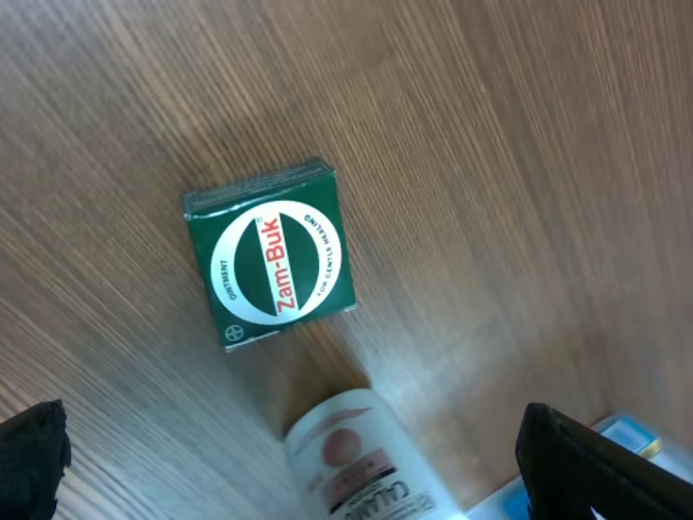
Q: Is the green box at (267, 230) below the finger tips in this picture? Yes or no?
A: No
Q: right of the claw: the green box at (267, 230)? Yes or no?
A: No
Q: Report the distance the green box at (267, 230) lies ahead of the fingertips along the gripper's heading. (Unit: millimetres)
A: Approximately 103 millimetres
